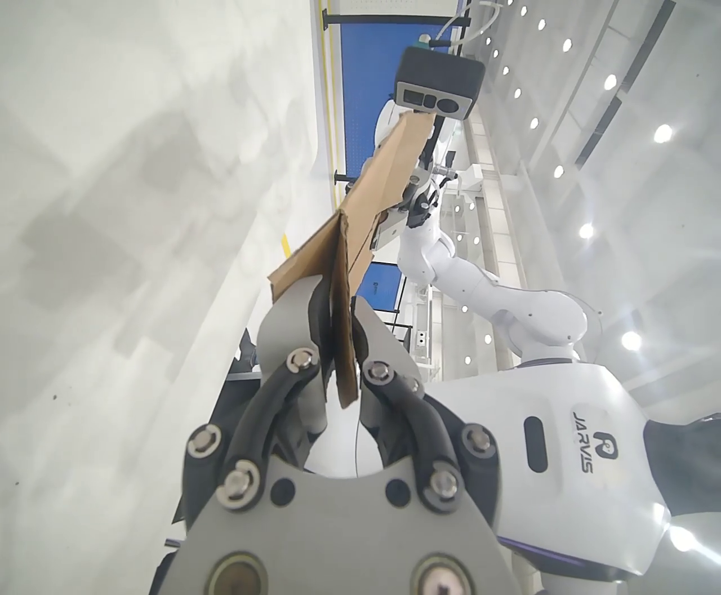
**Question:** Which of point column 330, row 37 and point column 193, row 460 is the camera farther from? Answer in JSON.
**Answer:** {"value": "point column 330, row 37"}

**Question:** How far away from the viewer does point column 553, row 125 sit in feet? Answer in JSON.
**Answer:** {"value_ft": 14.3}

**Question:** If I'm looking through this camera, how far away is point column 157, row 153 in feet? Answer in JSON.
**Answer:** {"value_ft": 0.6}

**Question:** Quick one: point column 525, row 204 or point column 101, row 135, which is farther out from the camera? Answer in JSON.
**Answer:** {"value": "point column 525, row 204"}

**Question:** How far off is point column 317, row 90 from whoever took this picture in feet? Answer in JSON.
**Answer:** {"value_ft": 7.4}

